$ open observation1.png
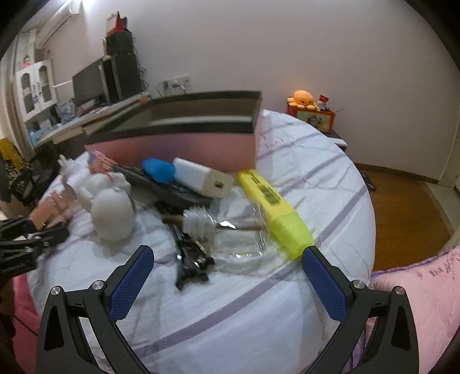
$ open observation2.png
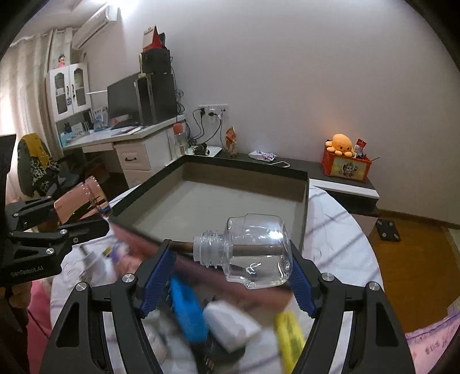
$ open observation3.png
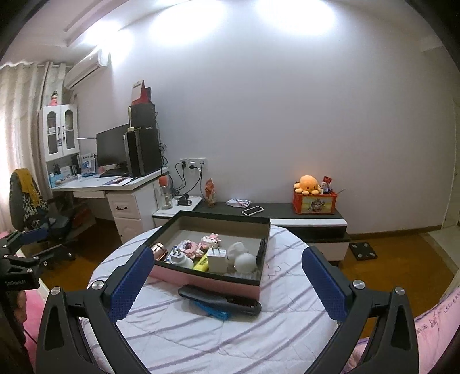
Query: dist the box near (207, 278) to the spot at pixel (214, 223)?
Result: Around 23.6 cm
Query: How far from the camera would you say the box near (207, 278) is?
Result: Around 29.4 cm
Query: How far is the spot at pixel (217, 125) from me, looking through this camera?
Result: Around 134.5 cm
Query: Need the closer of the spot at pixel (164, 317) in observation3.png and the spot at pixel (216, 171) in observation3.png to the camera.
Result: The spot at pixel (164, 317) in observation3.png
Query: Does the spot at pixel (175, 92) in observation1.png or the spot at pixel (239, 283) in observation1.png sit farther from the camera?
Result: The spot at pixel (175, 92) in observation1.png
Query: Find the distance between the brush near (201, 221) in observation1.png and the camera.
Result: Around 11.7 cm
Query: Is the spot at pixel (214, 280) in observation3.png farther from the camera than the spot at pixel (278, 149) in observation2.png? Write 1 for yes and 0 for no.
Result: 0
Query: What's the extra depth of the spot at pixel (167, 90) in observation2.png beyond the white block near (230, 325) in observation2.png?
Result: Around 95.3 cm
